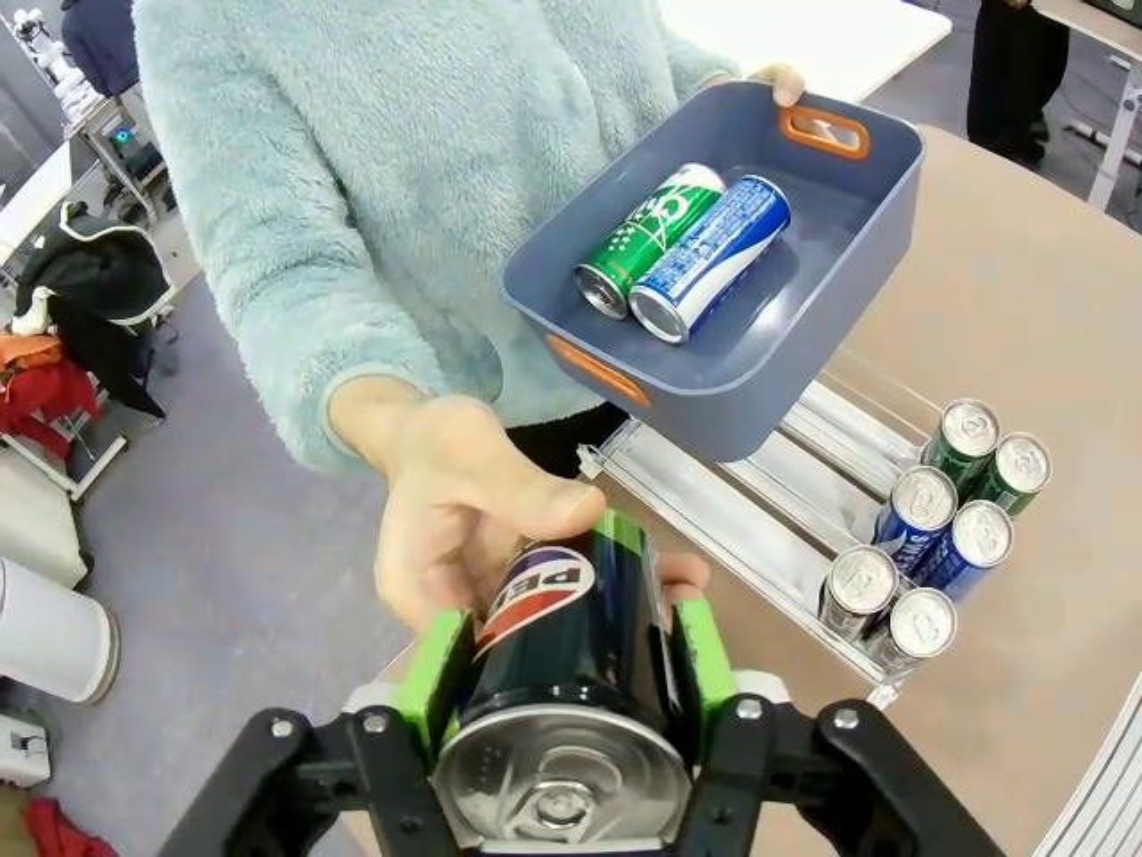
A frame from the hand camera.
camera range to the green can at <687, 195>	44.3 cm.
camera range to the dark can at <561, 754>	10.0 cm.
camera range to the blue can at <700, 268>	40.7 cm.
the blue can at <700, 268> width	4.7 cm.
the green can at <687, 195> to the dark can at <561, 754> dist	42.1 cm.
